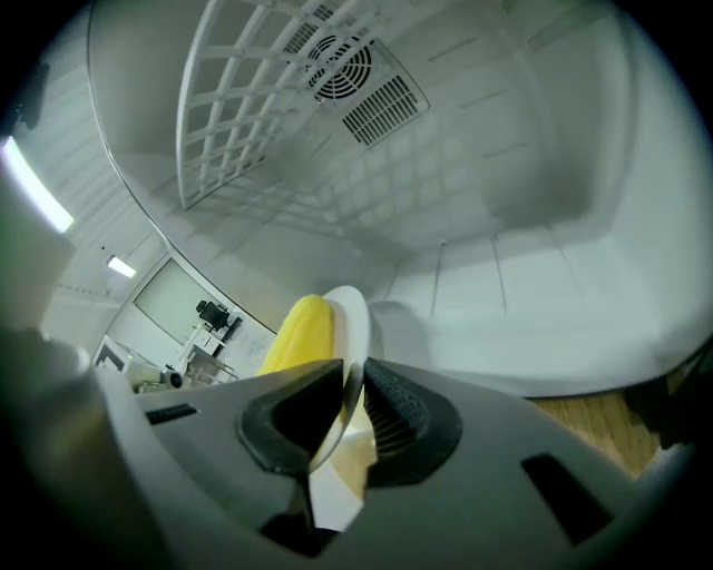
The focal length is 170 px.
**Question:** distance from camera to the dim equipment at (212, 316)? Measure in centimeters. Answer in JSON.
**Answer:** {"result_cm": 366.5}

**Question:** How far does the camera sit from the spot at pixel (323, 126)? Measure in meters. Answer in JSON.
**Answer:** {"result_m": 0.176}

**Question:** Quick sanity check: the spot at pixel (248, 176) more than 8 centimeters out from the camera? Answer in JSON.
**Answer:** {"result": true}

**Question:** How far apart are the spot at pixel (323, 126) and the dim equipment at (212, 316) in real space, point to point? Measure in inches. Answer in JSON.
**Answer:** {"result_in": 207.0}

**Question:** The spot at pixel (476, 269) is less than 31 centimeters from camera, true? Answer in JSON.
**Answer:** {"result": true}

